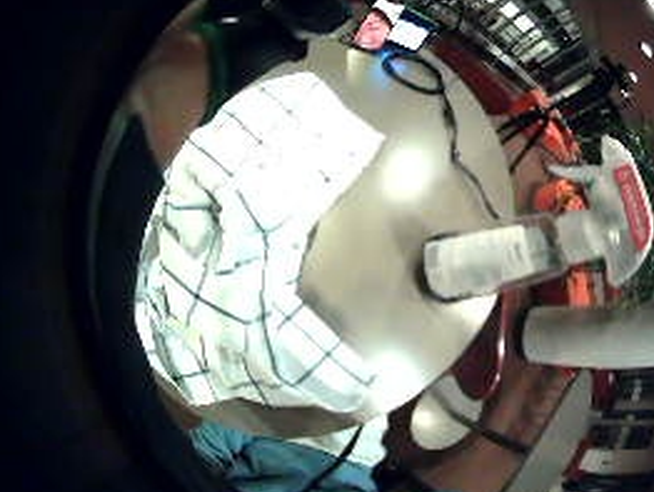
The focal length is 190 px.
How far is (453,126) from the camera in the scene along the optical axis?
294 mm

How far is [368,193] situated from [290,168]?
0.11m

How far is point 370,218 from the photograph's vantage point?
240 millimetres

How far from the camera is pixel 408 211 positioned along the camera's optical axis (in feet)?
0.81

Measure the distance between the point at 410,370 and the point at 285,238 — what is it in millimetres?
221

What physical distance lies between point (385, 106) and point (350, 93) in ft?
0.23

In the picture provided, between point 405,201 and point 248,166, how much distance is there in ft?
0.72

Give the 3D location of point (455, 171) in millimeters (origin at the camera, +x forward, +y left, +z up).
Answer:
(273, -226, 140)

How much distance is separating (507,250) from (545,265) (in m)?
0.04

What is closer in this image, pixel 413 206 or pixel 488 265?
pixel 488 265

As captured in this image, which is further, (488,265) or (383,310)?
(383,310)

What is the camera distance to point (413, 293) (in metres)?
0.22

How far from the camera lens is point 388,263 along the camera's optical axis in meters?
0.23

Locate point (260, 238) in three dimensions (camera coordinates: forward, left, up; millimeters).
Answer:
(207, 72, 7)

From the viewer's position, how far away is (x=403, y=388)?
7.50 inches

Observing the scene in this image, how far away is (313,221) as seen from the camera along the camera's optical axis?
0.22 metres

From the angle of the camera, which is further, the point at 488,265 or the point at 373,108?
the point at 373,108

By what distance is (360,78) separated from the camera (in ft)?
1.00

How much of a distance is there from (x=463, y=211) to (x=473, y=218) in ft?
0.08

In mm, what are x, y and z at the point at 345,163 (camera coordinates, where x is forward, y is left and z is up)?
(240, -21, 109)

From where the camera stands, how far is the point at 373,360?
201 millimetres
